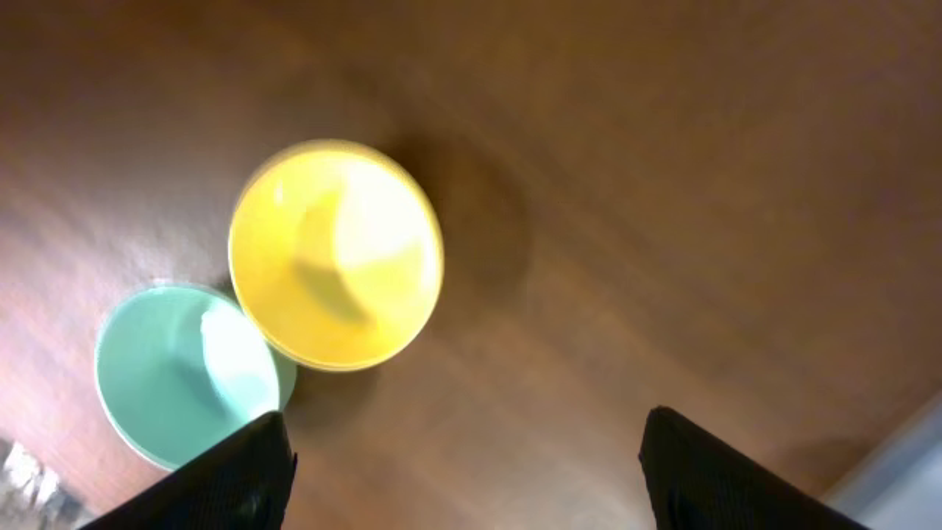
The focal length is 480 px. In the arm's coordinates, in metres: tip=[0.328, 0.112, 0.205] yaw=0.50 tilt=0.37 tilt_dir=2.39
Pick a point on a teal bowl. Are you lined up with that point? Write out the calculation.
Teal bowl: pixel (192, 374)
Where the gripper would land: (510, 283)
Gap right in the image ≈ -0.228 m
Gap up in the image ≈ -0.071 m
Image right, in the arm's axes = (cos(yaw), sin(yaw)) = (cos(0.50), sin(0.50)) = (0.878, 0.479)
Image up, in the arm's axes = (-sin(yaw), cos(yaw)) = (-0.479, 0.878)
Move = gap right · image right + gap up · image up = -0.228 · (0.878, 0.479) + (-0.071) · (-0.479, 0.878) = (-0.166, -0.172) m
Target = tip + move = (0.328, 0.112) + (-0.166, -0.172) = (0.162, -0.060) m
Length of the move = √((-0.166)² + (-0.172)²) = 0.239 m
Lined up (within 0.02 m)? 0.239 ≥ 0.02, so no
